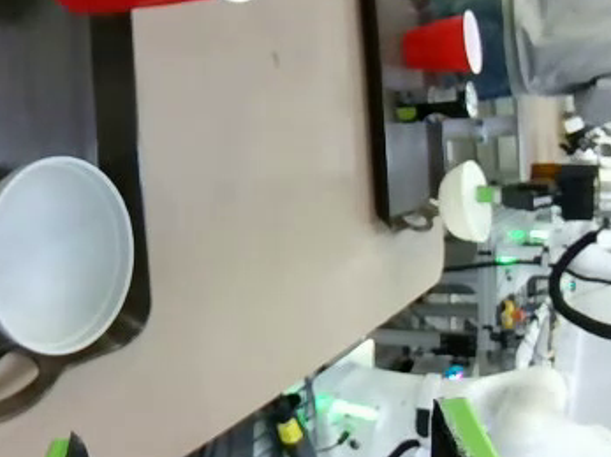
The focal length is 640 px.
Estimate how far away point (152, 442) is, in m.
0.519
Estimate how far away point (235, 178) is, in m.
0.632
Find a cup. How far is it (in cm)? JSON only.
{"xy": [446, 43], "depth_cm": 91.6}
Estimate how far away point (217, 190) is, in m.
0.605
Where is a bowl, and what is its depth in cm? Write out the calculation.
Pixel: (48, 245)
Opposite edges: (49, 159), (49, 354)
Size in the image = 354 - 159 = 195 px
Physical size ≈ 11.7 cm
Distance = focal length × physical size / size in the image = 640 × 11.7 / 195 = 38.4 cm
